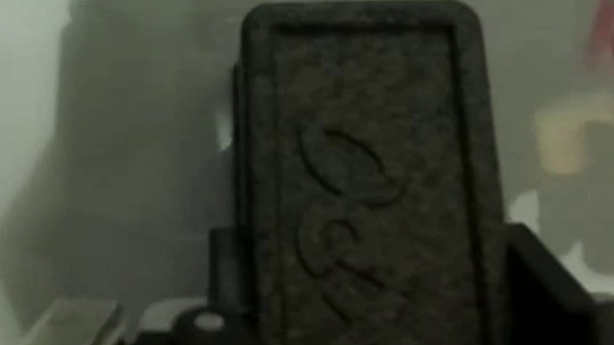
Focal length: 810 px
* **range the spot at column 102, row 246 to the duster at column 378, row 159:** 7 cm
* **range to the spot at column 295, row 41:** 17 cm
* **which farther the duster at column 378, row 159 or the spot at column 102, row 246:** The spot at column 102, row 246
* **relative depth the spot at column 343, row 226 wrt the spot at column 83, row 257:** -3 cm
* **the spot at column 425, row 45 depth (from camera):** 17 cm
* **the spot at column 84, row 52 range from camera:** 19 cm
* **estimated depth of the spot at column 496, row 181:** 16 cm
